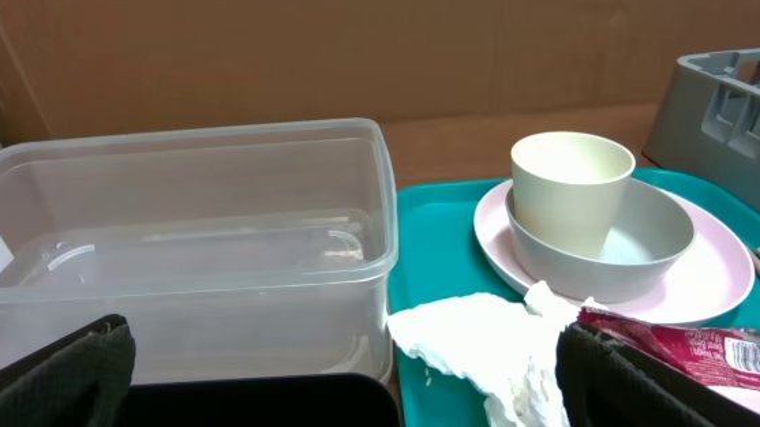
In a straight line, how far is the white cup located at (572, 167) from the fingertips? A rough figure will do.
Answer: 28 cm
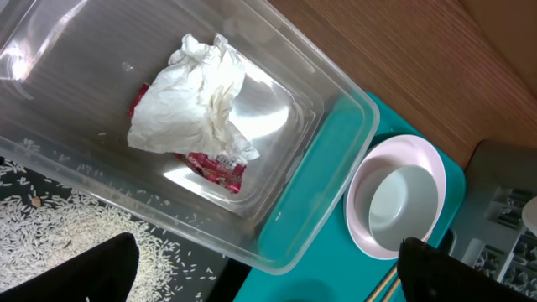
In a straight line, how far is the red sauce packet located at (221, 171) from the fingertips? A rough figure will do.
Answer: 19 cm
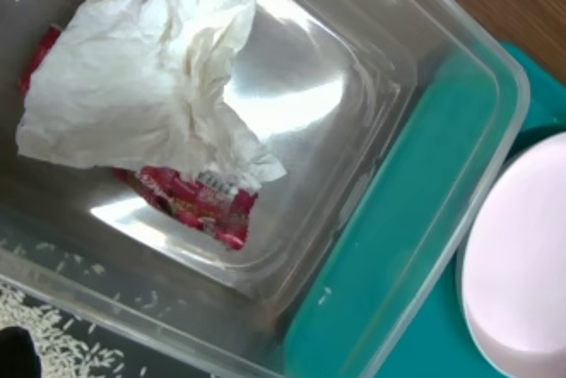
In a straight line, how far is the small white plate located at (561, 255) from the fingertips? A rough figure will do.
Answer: 38 cm
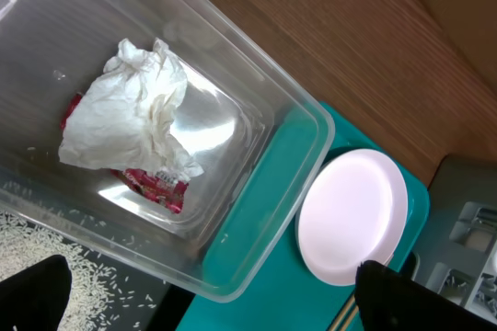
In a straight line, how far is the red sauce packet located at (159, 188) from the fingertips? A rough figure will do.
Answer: 19 cm
